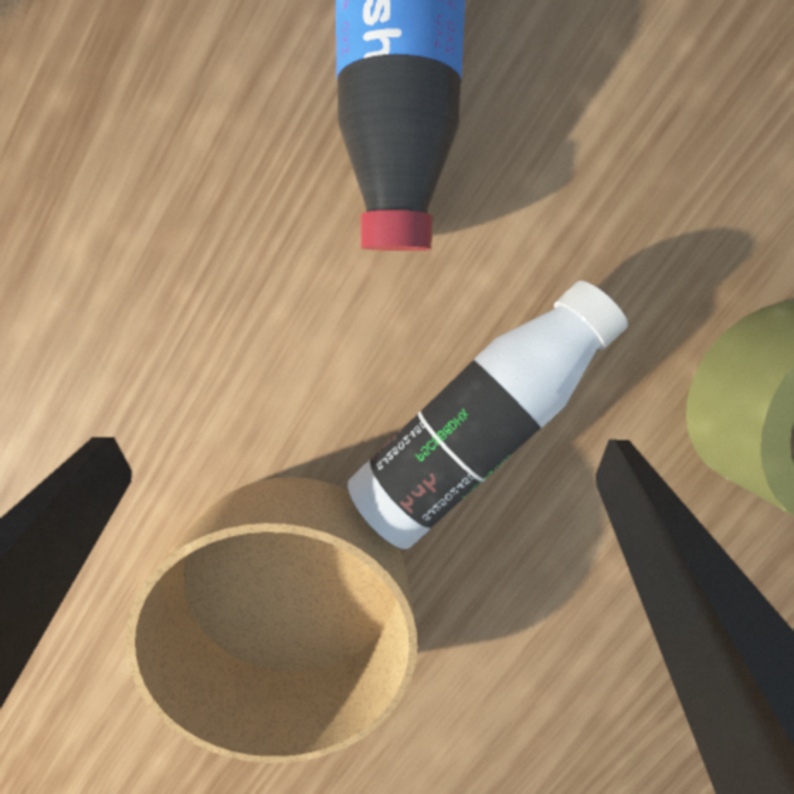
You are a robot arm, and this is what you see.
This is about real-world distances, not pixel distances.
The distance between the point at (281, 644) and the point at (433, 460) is 15.5 cm.
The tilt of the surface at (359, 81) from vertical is 51°.
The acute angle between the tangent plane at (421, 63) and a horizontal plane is 16°.
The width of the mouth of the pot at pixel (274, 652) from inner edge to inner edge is 12.2 cm.
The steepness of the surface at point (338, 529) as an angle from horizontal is 90°.
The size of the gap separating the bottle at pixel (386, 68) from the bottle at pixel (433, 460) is 5.0 cm.
